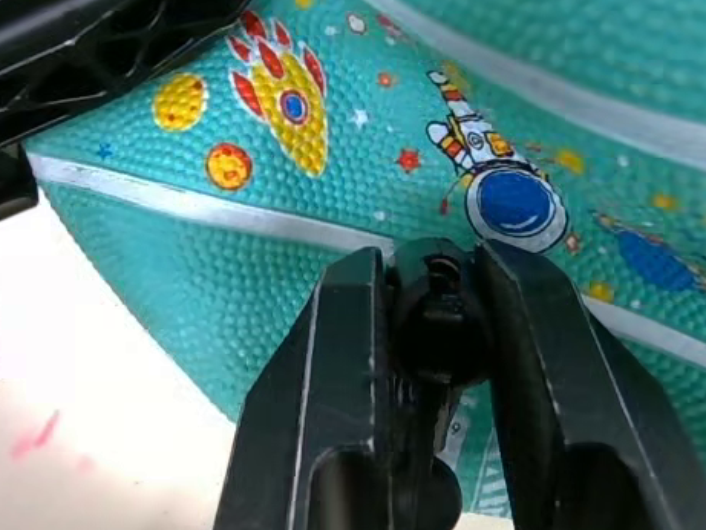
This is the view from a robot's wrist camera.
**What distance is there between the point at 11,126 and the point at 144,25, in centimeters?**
I'd say 3.2 cm.

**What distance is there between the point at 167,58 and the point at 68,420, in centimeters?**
I'd say 17.8 cm.

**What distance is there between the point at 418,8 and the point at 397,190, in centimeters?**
I'd say 4.1 cm.

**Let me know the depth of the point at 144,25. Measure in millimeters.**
98 mm or so.

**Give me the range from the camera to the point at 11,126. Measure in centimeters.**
It's roughly 10.8 cm from the lens.

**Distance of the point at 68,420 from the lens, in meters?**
Roughly 0.236 m.

